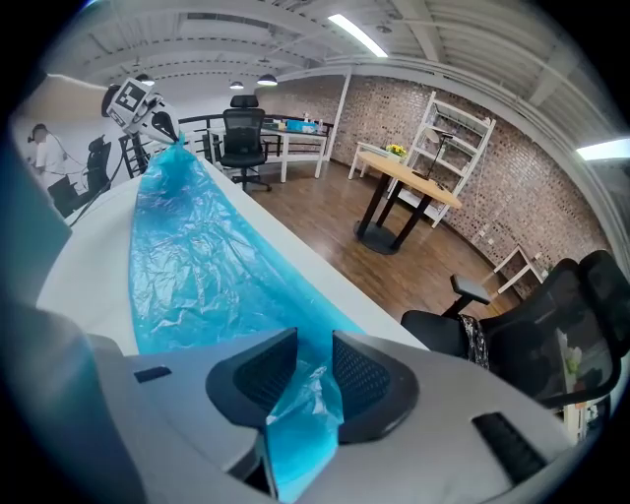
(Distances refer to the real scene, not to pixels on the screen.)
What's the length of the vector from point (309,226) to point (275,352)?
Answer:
1.45 m
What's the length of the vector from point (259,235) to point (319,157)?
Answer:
2.65 m
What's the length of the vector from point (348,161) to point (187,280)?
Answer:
4.16 m
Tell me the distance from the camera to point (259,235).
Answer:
0.18 m
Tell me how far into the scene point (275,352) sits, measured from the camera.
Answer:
0.08 m
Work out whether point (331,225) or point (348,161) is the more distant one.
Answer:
point (348,161)
